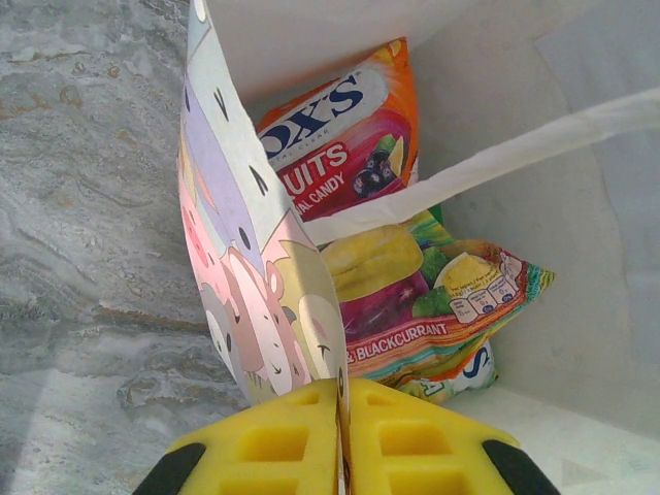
Operator: How far apart, point to point, are the yellow-green packet at (424, 298) and the red-orange packet at (345, 114)? No need to be exact. Reply in plain English.
Robot: Best guess: 3 inches.
Operator: The red-orange packet at (345, 114) closer than point (26, 197)? (Y/N)
Robot: Y.
Operator: Point (138, 63) closer than 5 inches to the lens? (Y/N)
Robot: N.
Operator: Find which of point (112, 202) and the yellow-green packet at (424, 298) lies farther from the camera. Reply in plain English.
Robot: Looks like point (112, 202).
Operator: Which is closest to the camera between point (547, 178) and point (193, 435)? Reply in plain English.
Robot: Point (193, 435) is the nearer one.
Operator: Checking: how far is point (141, 188) from my camera right now? No need to be exact. Reply in plain English.
Robot: Roughly 12 inches.
Operator: I want to know how far point (490, 462) is from the camera. No need to be exact. Reply in plain English.
Robot: The camera is 2 inches from point (490, 462).
Operator: Give me the direct distance from point (141, 188) to point (26, 197). No need to be exact. Reply in plain English.
Robot: Straight line: 3 inches.
